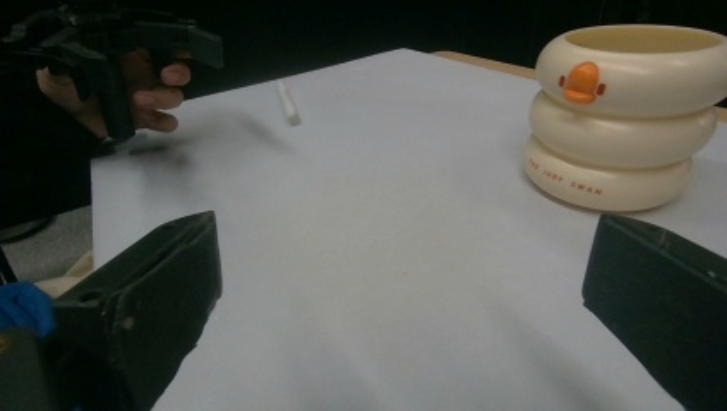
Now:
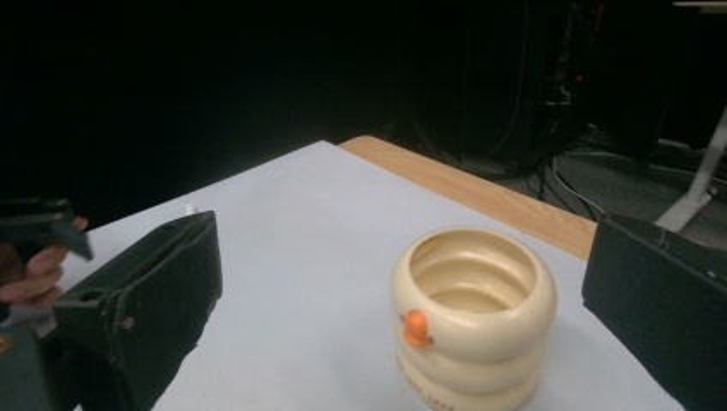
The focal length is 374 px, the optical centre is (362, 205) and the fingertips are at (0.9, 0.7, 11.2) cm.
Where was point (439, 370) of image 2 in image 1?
[599, 136]
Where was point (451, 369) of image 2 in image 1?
[614, 132]
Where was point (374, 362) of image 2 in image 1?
[496, 180]
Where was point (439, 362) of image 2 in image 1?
[600, 126]
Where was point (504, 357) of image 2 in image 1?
[684, 108]
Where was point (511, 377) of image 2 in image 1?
[684, 144]
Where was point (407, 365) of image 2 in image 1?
[545, 159]
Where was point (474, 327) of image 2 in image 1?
[652, 72]
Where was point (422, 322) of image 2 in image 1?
[593, 70]
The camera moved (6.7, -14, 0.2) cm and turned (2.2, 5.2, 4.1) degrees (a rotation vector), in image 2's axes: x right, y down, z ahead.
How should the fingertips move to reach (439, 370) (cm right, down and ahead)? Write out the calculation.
Same point in image 1: (599, 136)
Lens distortion: small
Without the rotation = (599, 136) rotated by (-2.2, -5.2, -4.1) degrees = (548, 139)
Disparity in y = 139 − 370 = -231 px
Pixels from centre = 139 − 205 = -66 px
Depth = (focal length × move down − pixels from centre × move ahead) ÷ disparity = (374 × (-14) − (-66) × 0.2) ÷ (-231) = (-5236 − (-13.2)) ÷ (-231) = -5222.8 ÷ (-231) = 22.6 cm
Right of the camera = (x − centre x) × depth ÷ focal length = (439 − 362) × 22.6 ÷ 374 = 4.7 cm
Down from the camera = (y − centre y) × depth ÷ focal length = (370 − 205) × 22.6 ÷ 374 = 10.0 cm
Offset = (right, down, depth) − fingertips = (4.7, 10.0, 22.6) − (0.9, 0.7, 11.2) = (3.8, 9.3, 11.4) cm
Between the fingers? no
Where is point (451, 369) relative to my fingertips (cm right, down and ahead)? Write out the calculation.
Same point in image 1: (614, 132)
Lens distortion: small
Without the rotation = (614, 132) rotated by (-2.2, -5.2, -4.1) degrees = (561, 135)
Disparity in y = 135 − 369 = -234 px
Pixels from centre = 135 − 205 = -70 px
Depth = (focal length × move down − pixels from centre × move ahead) ÷ disparity = (374 × (-14) − (-70) × 0.2) ÷ (-234) = (-5236 − (-14)) ÷ (-234) = -5222 ÷ (-234) = 22.3 cm
Right of the camera = (x − centre x) × depth ÷ focal length = (451 − 362) × 22.3 ÷ 374 = 5.3 cm
Down from the camera = (y − centre y) × depth ÷ focal length = (369 − 205) × 22.3 ÷ 374 = 9.8 cm
Offset = (right, down, depth) − fingertips = (5.3, 9.8, 22.3) − (0.9, 0.7, 11.2) = (4.4, 9.1, 11.1) cm
Between the fingers? no
